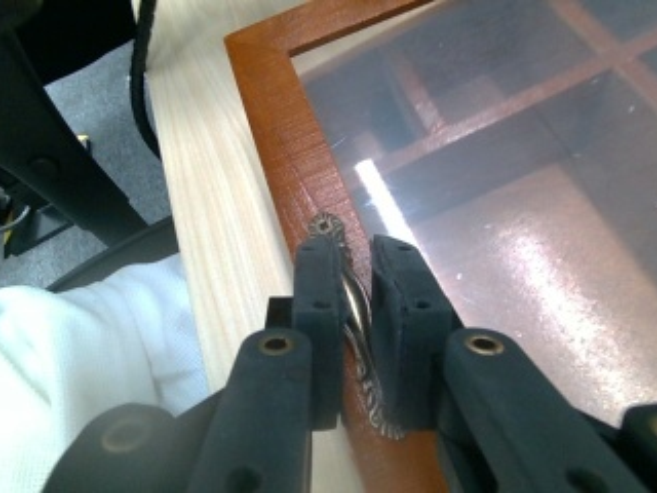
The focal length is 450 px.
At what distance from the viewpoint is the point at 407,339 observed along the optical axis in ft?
0.26

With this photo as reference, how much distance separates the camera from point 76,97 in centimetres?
177.3

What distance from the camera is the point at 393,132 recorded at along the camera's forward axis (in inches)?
8.17

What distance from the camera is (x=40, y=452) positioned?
0.24 m

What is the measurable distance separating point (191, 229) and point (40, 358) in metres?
0.13

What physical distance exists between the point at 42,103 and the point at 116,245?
0.17 metres

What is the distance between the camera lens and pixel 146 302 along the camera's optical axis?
33.7 centimetres

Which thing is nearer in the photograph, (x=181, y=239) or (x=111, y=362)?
(x=181, y=239)

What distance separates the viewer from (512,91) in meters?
0.21

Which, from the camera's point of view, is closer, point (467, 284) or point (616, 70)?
point (467, 284)

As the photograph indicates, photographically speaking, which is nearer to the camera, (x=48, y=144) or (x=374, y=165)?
(x=374, y=165)

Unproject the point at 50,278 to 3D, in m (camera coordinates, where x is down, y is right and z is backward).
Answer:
(0.110, -0.966, -1.501)

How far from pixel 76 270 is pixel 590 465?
1.802 feet

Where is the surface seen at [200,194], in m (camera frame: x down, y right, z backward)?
(-0.031, -0.077, -0.263)

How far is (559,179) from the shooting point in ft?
0.61

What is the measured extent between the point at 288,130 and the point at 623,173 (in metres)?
0.14

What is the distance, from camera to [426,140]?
204 mm

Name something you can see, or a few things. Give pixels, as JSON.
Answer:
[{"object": "small ornate metal handle", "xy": [354, 300]}]
